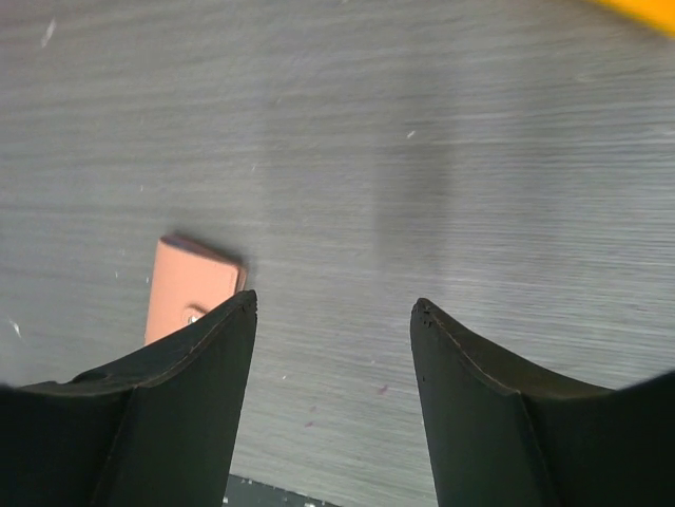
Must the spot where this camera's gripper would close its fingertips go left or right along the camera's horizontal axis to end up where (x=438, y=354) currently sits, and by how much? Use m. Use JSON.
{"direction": "right", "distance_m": 0.028}

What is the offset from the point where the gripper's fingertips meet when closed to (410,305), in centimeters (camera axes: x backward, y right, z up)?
(-12.6, 5.1, -1.7)

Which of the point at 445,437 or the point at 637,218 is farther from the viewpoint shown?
the point at 637,218

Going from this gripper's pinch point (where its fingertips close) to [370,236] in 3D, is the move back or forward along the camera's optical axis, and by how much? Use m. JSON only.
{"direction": "forward", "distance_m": 0.125}

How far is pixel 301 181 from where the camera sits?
283 mm

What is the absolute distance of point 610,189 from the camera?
0.222 metres

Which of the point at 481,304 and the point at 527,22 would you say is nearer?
the point at 527,22

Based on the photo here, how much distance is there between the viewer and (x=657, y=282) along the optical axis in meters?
0.224

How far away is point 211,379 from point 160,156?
267 millimetres

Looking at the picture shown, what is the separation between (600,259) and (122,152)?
34.8 centimetres

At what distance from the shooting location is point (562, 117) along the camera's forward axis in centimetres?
22.3

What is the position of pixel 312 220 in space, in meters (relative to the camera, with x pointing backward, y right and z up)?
(-0.287, -0.018, 0.023)

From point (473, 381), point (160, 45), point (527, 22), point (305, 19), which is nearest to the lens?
point (473, 381)

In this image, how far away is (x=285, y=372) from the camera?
1.057 ft

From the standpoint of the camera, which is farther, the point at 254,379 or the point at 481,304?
the point at 254,379

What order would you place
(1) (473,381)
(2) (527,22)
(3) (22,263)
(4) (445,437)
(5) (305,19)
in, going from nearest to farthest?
(1) (473,381)
(4) (445,437)
(2) (527,22)
(5) (305,19)
(3) (22,263)

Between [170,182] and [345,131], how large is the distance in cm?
14.8

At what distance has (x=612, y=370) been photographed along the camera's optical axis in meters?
0.242

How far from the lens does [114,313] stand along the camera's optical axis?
1.223ft

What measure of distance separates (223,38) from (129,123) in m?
0.106

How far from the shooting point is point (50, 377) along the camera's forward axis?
16.73 inches

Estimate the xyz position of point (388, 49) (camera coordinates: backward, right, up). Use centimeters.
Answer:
(-24.6, 3.0, 12.2)

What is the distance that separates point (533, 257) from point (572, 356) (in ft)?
0.215

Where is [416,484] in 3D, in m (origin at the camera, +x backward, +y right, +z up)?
(-0.303, 0.057, -0.171)

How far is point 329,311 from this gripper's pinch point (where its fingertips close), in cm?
15.0

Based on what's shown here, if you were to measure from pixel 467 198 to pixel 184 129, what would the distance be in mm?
210

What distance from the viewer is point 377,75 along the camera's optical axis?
0.251 m
